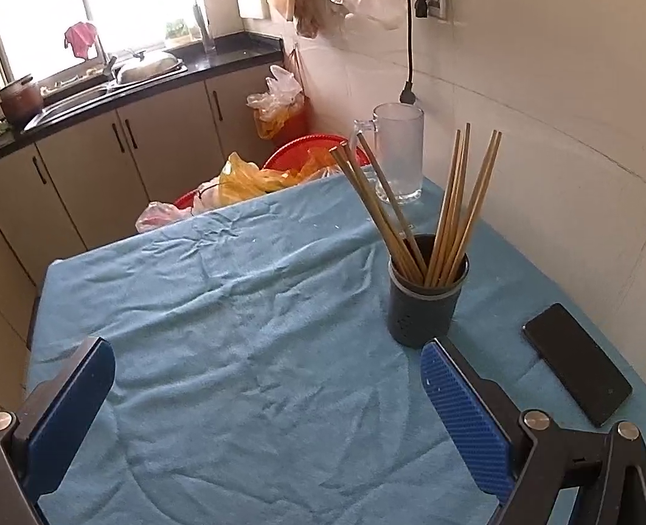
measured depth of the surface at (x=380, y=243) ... 54 centimetres
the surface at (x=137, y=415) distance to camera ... 35 centimetres
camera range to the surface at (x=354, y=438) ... 33 centimetres
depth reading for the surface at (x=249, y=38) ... 160 centimetres
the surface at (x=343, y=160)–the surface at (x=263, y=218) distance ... 31 centimetres
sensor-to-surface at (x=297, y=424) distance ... 35 centimetres
